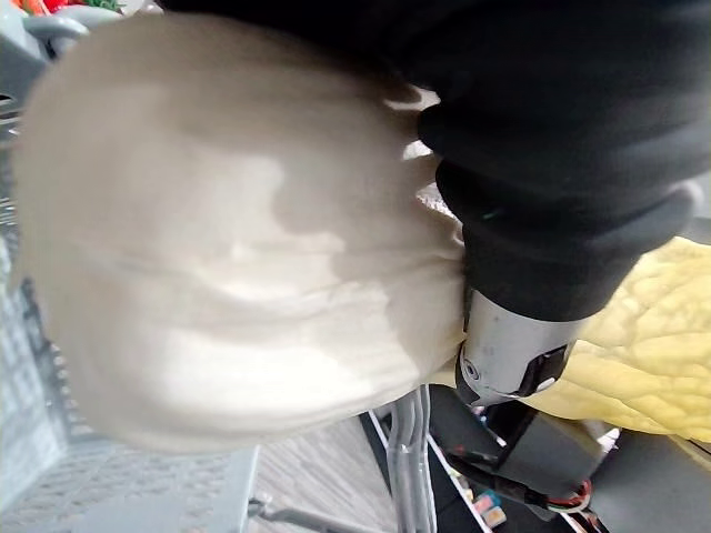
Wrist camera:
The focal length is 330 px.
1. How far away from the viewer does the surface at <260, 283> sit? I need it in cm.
Estimated at 7 cm.
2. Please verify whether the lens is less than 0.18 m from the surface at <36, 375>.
no
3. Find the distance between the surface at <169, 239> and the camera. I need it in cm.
I'd say 6 cm.
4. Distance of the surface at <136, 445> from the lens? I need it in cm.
Roughly 8 cm from the viewpoint.
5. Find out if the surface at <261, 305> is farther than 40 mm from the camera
yes
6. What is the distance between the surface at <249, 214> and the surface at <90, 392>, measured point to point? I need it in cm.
Estimated: 5 cm.
